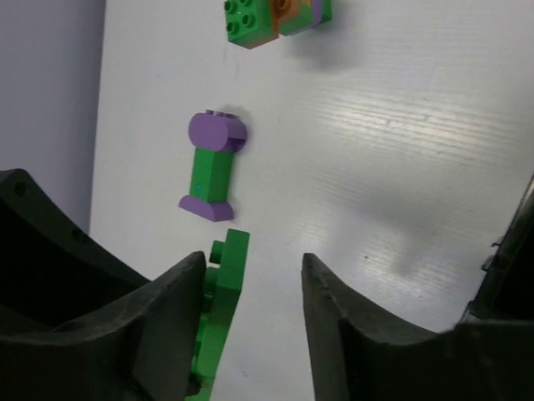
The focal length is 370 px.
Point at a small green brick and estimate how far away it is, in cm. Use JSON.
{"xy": [249, 21], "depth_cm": 27.1}
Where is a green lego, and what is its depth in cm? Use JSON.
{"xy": [224, 280], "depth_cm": 13.1}
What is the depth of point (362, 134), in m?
0.325
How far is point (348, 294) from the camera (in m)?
0.098
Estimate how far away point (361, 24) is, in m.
0.317
